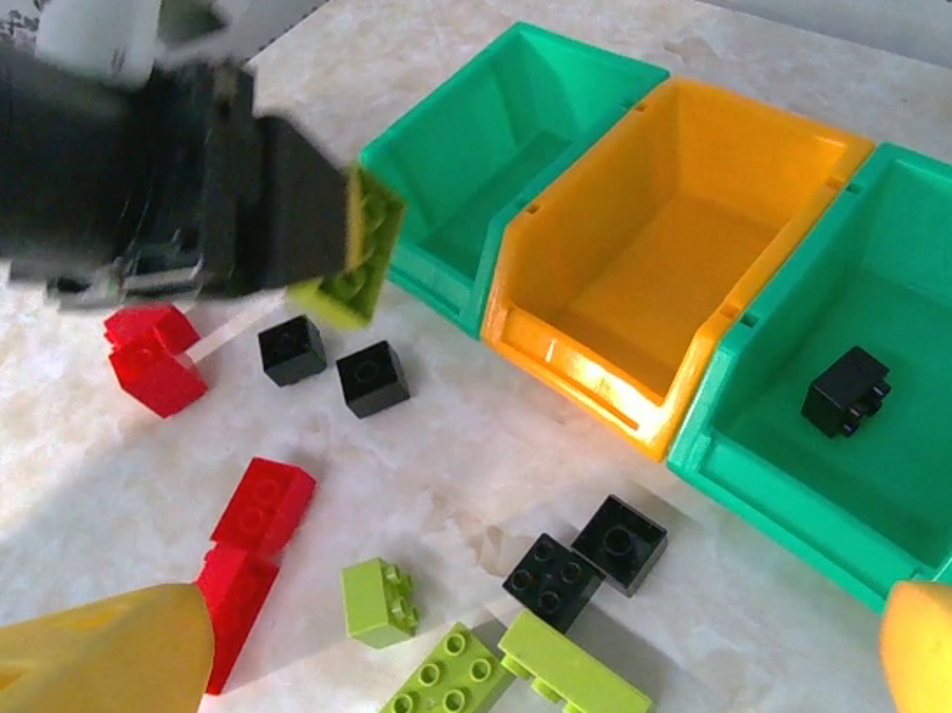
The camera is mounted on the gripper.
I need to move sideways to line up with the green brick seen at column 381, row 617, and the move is 71mm left.
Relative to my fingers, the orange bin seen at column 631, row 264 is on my right.
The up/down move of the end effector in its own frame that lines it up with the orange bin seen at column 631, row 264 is 56mm down.
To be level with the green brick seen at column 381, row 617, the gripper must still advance 153mm.
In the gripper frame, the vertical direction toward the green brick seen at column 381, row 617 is down.
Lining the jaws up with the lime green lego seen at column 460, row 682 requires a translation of 36mm left and 179mm down.
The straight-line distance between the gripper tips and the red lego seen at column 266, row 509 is 297mm.
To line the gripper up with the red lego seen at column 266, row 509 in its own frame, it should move 142mm left and 150mm down.
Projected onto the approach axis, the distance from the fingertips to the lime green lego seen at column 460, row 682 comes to 134mm.
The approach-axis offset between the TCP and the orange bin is 327mm.
